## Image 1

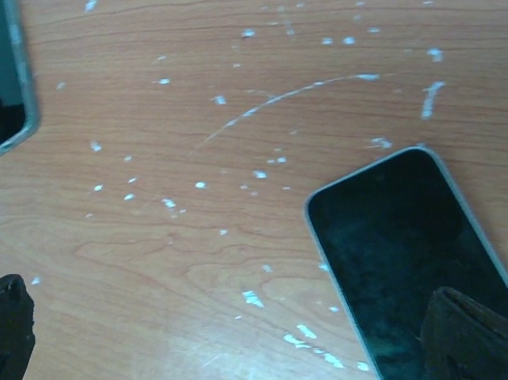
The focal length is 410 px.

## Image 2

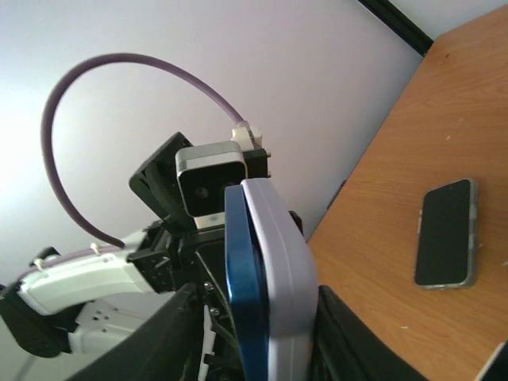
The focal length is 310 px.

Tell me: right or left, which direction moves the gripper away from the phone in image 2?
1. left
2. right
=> 1.
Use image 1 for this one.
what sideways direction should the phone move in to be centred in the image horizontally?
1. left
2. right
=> 1.
